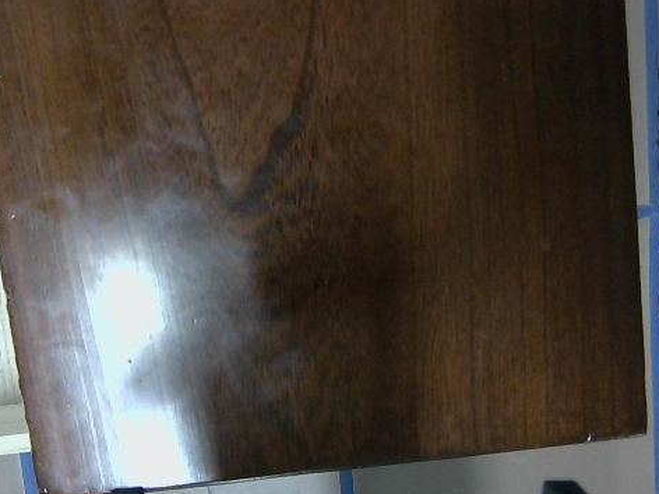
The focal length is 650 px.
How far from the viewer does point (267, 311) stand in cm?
26.5

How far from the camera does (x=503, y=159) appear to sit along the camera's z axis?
10.49 inches

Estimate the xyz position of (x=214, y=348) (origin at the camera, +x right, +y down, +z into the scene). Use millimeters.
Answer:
(-48, 42, 265)

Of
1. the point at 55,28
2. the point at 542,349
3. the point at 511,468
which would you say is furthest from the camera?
the point at 511,468

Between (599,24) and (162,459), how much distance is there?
0.25m

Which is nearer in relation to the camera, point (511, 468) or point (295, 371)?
point (295, 371)

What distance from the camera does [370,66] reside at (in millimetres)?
260

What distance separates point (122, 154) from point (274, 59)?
2.81 inches

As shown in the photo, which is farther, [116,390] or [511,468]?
[511,468]

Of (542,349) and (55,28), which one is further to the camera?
(542,349)

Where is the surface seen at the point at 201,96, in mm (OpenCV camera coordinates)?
(-51, -60, 256)

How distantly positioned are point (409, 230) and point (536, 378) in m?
0.08

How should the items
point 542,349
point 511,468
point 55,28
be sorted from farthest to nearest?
1. point 511,468
2. point 542,349
3. point 55,28

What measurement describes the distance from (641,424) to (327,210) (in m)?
0.16

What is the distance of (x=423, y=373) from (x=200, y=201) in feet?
0.38

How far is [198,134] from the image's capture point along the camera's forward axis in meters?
0.26

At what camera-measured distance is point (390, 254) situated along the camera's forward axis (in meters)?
0.27

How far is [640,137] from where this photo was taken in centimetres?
48.7

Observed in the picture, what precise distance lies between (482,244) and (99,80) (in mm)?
167

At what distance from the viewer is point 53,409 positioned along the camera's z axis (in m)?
0.26

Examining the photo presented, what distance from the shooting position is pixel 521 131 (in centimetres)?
26.6

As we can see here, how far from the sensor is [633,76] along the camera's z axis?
0.48 m

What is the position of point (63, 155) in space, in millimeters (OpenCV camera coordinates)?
(-106, -37, 254)
